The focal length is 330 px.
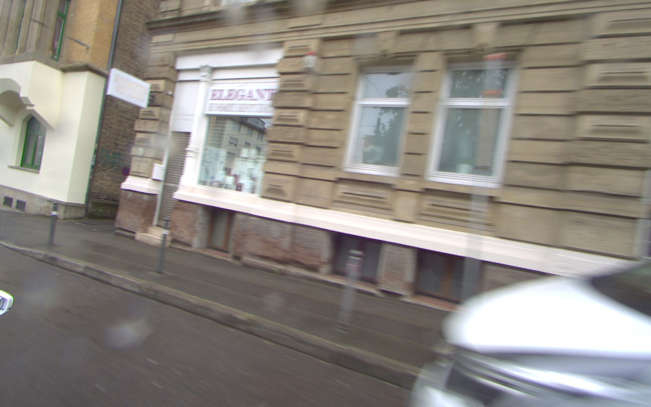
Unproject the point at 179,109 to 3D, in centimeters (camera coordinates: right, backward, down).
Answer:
(-388, -878, -262)

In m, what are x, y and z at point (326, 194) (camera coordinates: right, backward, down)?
(-0.01, -6.41, -0.34)

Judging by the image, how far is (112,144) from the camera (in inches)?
448

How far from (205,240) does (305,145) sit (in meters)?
3.48

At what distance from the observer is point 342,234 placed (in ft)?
21.6

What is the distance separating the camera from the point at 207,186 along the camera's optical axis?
27.5 feet

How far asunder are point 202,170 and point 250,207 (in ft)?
7.07

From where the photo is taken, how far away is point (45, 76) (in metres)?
10.6

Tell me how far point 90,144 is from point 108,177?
3.81ft

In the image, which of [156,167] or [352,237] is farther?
[156,167]

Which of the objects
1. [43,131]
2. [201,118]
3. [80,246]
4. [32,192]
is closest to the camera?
[80,246]

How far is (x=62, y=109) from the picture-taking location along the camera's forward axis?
10.9 m

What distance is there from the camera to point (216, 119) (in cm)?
865

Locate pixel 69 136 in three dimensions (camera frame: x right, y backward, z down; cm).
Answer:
(-818, -1062, -232)

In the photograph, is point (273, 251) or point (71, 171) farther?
point (71, 171)

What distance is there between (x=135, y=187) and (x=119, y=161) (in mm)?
3874

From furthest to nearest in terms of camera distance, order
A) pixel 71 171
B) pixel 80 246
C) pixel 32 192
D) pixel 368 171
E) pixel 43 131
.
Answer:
pixel 43 131 → pixel 32 192 → pixel 71 171 → pixel 80 246 → pixel 368 171

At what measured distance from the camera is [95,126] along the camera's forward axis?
1086cm

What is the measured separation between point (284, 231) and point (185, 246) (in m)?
2.91

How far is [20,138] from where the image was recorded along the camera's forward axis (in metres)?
12.4

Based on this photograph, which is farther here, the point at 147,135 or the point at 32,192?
the point at 32,192

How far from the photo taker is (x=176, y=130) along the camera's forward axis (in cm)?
876

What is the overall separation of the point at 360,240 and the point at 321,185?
127cm
